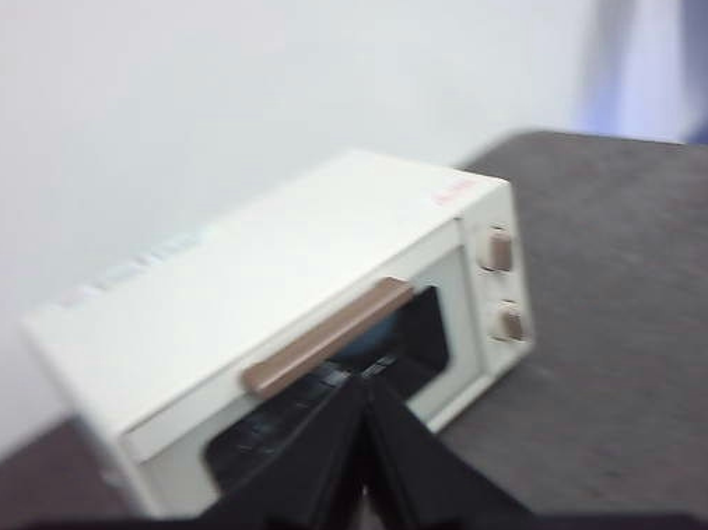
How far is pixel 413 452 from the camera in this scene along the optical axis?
9.5 cm

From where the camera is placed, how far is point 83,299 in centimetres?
51.9

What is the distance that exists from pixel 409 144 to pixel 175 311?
0.64 m

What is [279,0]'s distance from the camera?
0.81 m

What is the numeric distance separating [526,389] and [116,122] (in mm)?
517

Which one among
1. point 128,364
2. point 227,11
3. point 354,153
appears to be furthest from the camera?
point 227,11

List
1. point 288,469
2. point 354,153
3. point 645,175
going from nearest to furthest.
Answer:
point 288,469 < point 354,153 < point 645,175

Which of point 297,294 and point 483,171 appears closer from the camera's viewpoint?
point 297,294

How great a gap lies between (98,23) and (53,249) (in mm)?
245

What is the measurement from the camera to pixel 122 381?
409mm

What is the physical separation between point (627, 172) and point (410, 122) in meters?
0.34

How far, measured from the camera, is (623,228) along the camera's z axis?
0.81 meters

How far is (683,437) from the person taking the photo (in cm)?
51.6

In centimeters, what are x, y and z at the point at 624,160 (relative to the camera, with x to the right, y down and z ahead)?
(41.7, -16.2, 97.7)

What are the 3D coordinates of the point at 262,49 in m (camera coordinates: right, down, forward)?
(-0.116, -0.273, 0.807)

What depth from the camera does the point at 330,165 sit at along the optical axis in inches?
25.55

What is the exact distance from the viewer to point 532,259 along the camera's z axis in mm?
797

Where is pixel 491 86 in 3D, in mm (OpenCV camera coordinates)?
(244, -318, 1125)

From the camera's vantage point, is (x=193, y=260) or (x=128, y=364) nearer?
(x=128, y=364)

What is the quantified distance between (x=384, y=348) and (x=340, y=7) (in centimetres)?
56.6

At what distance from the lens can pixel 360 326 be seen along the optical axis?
42.5cm

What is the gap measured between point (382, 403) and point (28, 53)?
0.66m

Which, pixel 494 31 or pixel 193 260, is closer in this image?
pixel 193 260
